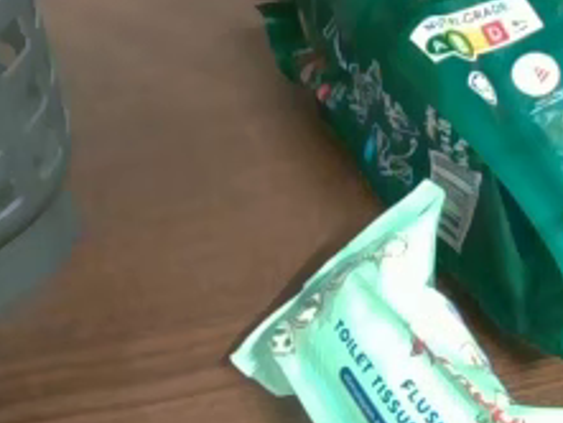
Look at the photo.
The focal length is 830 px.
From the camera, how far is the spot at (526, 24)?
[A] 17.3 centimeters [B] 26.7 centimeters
B
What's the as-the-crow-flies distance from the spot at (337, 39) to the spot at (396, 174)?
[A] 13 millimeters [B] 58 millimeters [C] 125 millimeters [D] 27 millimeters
B
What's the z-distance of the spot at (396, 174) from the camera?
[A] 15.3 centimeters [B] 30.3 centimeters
B
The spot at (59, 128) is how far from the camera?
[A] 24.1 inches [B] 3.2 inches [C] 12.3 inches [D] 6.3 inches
C
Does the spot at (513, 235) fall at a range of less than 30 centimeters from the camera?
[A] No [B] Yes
B
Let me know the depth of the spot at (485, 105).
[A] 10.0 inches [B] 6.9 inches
A
